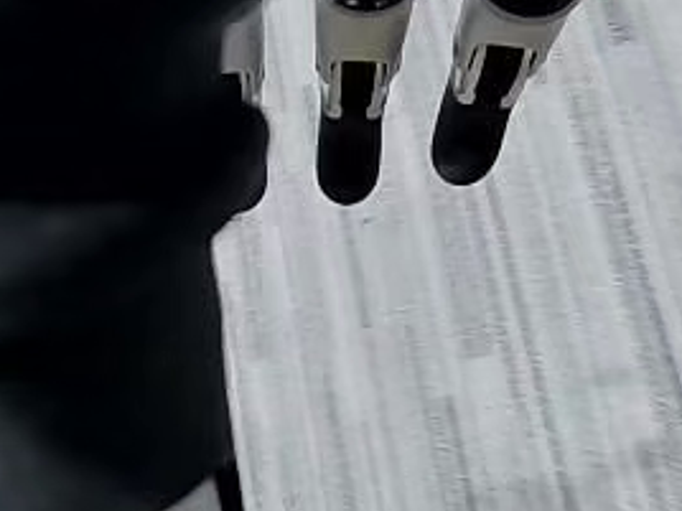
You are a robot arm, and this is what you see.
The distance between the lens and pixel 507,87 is 6.2 in.
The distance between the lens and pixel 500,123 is 6.8 in.
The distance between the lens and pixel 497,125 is 6.8 in.
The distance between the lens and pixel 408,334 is 27.2 in.
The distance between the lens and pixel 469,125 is 6.7 in.
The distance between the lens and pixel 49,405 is 2.3 in.
